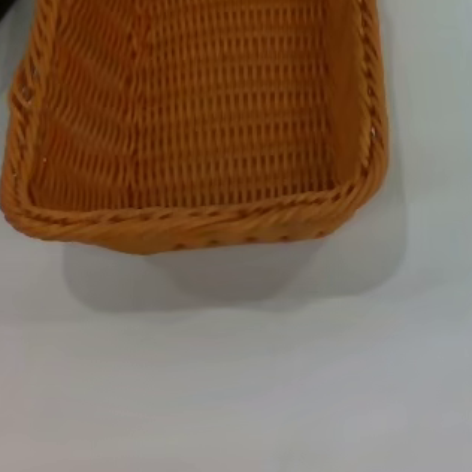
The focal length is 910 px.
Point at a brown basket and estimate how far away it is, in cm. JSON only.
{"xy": [196, 100], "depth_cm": 57.7}
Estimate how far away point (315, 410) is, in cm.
47.0
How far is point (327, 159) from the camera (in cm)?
54.5
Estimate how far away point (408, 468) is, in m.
0.45
